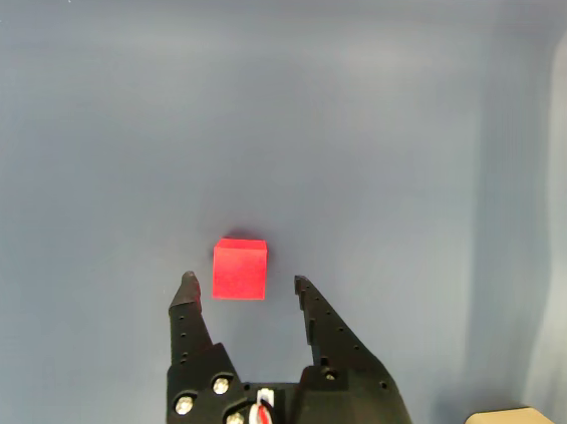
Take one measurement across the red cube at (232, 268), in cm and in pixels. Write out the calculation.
True size ≈ 3.1 cm
Endpoints: (213, 268), (266, 270)
Apparent size = √((266 − 213)² + (270 − 268)²) = 53 px
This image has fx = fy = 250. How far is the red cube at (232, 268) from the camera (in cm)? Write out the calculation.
Distance = focal length × true size ÷ apparent size = 250 × 3.1 ÷ 53 = 14.6 cm
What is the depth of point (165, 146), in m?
0.166
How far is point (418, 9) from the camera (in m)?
0.166
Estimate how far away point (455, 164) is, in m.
0.180
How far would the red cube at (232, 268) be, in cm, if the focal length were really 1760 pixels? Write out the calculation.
Distance = focal length × true size ÷ apparent size = 1760 × 3.1 ÷ 53 = 102.9 cm
